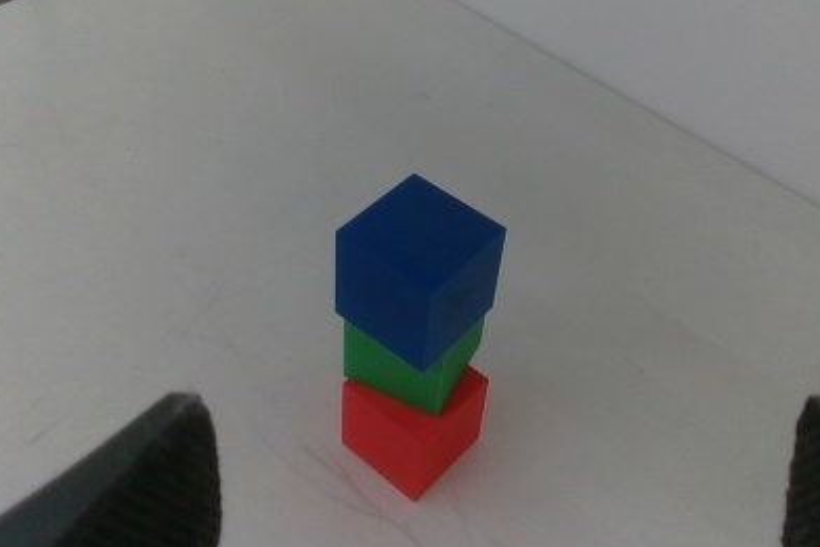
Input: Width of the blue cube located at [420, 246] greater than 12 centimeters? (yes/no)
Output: no
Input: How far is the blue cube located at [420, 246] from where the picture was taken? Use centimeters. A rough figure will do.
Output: 39 centimeters
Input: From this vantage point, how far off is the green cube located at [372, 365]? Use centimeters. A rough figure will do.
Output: 43 centimeters
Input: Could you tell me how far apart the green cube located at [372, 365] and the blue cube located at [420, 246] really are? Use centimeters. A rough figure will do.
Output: 7 centimeters
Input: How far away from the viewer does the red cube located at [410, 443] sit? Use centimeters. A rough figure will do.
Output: 44 centimeters
